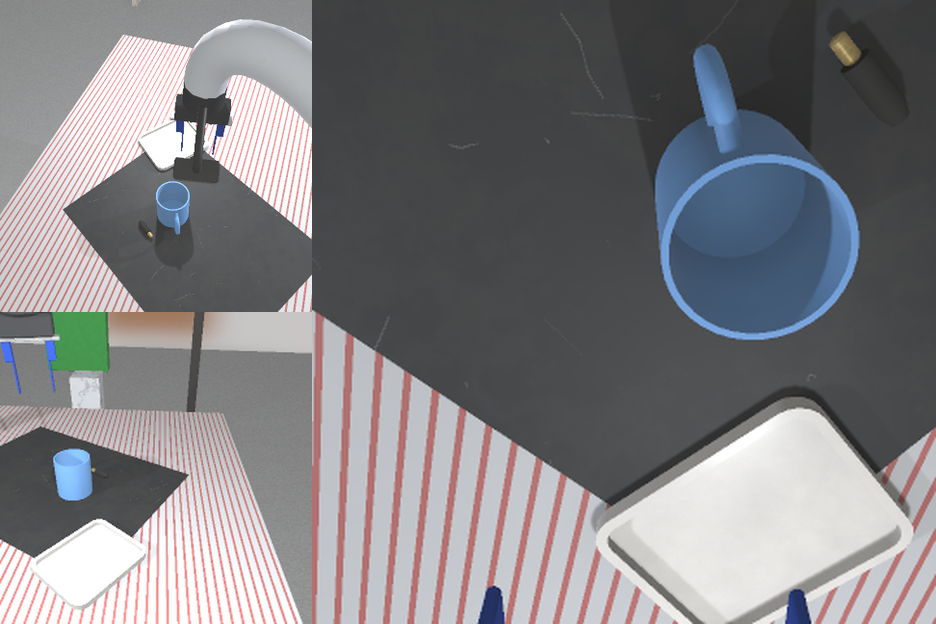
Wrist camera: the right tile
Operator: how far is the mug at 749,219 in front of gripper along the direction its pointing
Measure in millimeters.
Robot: 239 mm.
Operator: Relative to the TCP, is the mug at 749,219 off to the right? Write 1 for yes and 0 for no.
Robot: 1
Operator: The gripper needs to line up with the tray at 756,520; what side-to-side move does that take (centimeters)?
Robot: 6.8 cm right.
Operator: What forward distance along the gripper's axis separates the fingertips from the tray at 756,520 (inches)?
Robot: 9.4 in.
